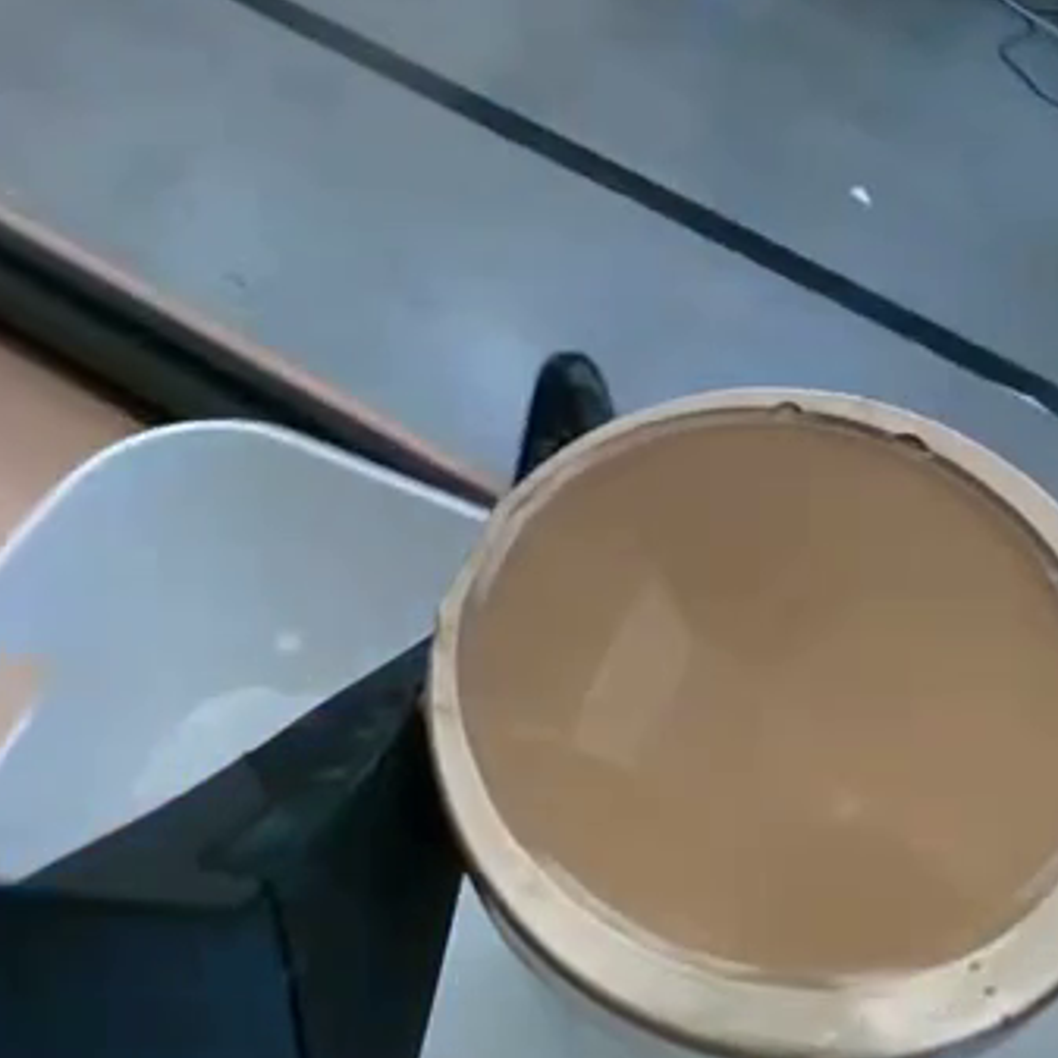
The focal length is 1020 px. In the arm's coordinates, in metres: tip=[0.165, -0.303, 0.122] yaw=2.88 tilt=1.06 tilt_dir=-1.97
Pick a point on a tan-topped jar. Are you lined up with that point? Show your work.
Tan-topped jar: pixel (795, 698)
Spot straight below the gripper: (755, 682)
Gap right in the image ≈ -0.005 m (as if seen from straight overhead; perspective puts the point's pixel right of the landing spot)
Gap up in the image ≈ -0.014 m
Image right, in the arm's axes = (cos(yaw), sin(yaw)) = (cos(2.88), sin(2.88)) = (-0.966, 0.259)
Image up, in the arm's axes = (-sin(yaw), cos(yaw)) = (-0.259, -0.966)
Move = gap right · image right + gap up · image up = -0.005 · (-0.966, 0.259) + (-0.014) · (-0.259, -0.966) = (0.008, 0.012) m
Target = tip + move = (0.165, -0.303) + (0.008, 0.012) = (0.173, -0.291) m
Distance to move = √(0.008² + 0.012²) = 0.014 m
Lined up (within 0.02 m)? 0.014 < 0.02, so yes
